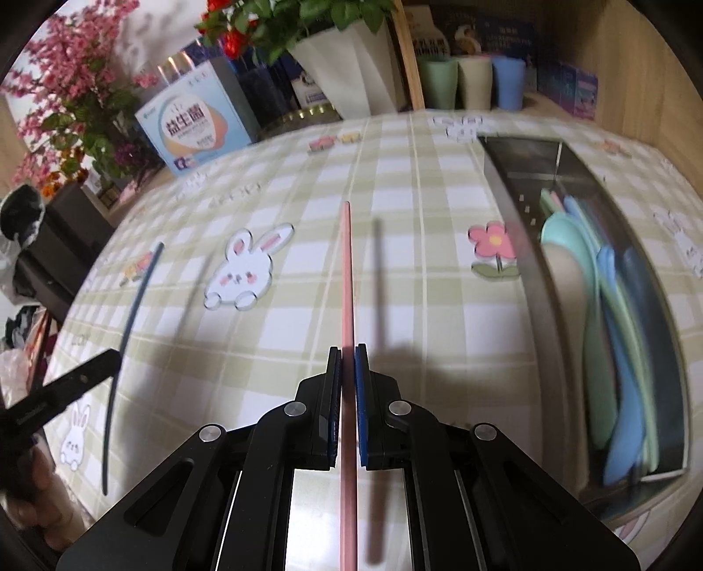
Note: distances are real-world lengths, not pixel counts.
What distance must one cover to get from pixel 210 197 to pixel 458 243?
13.27 inches

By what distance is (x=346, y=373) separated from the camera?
11.2 centimetres

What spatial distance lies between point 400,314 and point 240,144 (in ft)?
1.84

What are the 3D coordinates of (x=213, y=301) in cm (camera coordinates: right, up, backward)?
(-11.3, -0.9, -21.0)

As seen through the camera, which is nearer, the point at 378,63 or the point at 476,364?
the point at 476,364

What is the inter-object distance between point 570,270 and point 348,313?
0.429 feet

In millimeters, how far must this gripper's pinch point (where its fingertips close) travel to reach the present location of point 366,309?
47

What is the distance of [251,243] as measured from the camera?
9.51 inches

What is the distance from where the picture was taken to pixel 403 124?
12.71 inches

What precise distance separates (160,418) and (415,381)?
188 millimetres

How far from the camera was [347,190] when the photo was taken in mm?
250

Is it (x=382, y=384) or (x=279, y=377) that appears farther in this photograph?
(x=279, y=377)

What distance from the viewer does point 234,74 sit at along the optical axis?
1.420 ft

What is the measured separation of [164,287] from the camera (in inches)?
9.79

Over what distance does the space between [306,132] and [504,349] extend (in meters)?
0.42

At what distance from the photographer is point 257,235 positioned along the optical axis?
247 mm

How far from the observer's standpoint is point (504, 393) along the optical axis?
11.6cm

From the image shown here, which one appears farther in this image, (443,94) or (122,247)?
(122,247)

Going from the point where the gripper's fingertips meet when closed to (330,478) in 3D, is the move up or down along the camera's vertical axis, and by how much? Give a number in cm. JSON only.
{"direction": "down", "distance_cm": 5.8}

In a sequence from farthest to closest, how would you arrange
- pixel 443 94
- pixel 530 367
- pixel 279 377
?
pixel 443 94 > pixel 279 377 > pixel 530 367

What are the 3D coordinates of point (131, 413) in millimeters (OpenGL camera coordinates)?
(-190, -107, -165)

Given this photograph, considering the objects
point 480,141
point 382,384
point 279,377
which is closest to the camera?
point 382,384

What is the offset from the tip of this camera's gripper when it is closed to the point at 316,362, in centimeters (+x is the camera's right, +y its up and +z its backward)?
(-1.9, -0.5, -2.7)

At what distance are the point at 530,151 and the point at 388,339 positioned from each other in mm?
217

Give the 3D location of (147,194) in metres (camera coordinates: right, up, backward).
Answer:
(-0.508, 0.247, -0.522)

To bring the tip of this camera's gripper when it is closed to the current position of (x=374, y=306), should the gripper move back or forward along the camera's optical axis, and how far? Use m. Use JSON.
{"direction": "forward", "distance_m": 0.039}

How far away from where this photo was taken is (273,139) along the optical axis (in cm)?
41.5
